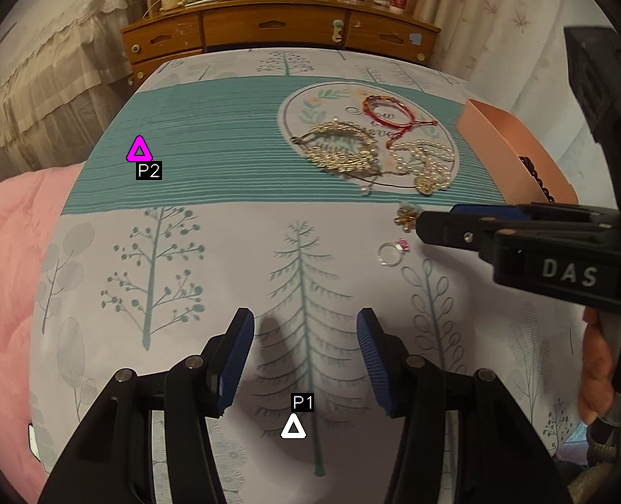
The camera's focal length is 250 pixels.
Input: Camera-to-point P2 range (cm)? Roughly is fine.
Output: From where the picture was taken, point P2 is about 20 centimetres away.
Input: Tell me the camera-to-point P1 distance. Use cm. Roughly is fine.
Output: The z-distance from the camera to point P1 is 11 centimetres.
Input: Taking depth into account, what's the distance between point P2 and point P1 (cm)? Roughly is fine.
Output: Taking depth into account, point P2 and point P1 are 28 centimetres apart.
